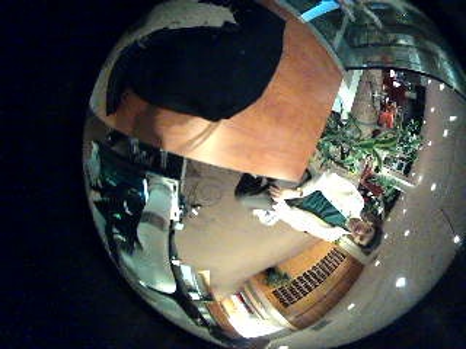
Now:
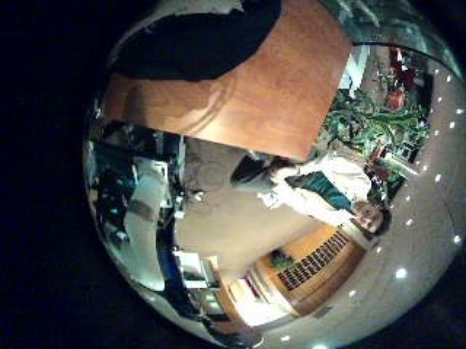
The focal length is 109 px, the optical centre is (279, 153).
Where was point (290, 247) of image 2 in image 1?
[285, 265]
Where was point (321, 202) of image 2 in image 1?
[317, 221]
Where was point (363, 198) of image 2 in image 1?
[356, 215]
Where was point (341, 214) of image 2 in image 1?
[336, 231]
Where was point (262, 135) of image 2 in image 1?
[264, 163]
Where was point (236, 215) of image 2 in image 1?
[232, 231]
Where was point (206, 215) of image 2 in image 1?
[202, 230]
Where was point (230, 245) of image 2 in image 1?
[224, 260]
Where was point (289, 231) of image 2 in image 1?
[284, 249]
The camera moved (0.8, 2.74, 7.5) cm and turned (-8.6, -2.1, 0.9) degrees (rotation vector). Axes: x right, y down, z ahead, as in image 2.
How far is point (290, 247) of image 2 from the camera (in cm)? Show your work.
In image 1: (285, 265)
Lens distortion: too large to triangulate
Depth by eye ≈ 344.1 cm
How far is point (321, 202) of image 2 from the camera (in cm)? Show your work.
In image 1: (317, 221)
Lens distortion: too large to triangulate
Depth by eye ≈ 69.1 cm
